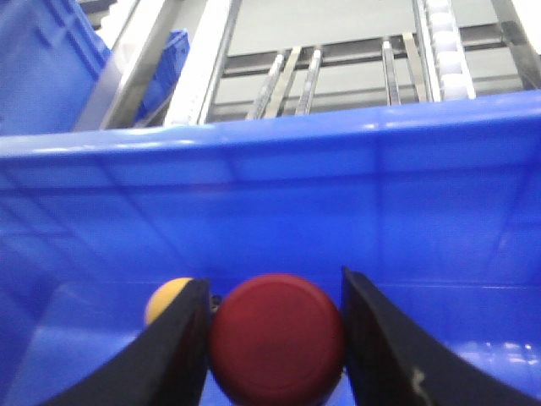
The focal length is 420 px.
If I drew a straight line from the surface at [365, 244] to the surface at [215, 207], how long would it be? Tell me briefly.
Around 9.5 cm, point to point.
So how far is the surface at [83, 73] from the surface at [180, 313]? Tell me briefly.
Close to 50.2 cm.
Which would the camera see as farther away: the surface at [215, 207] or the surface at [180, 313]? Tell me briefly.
Probably the surface at [215, 207].
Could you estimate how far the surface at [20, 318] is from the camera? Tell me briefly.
Roughly 32.6 cm from the viewpoint.
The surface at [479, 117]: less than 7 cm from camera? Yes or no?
No
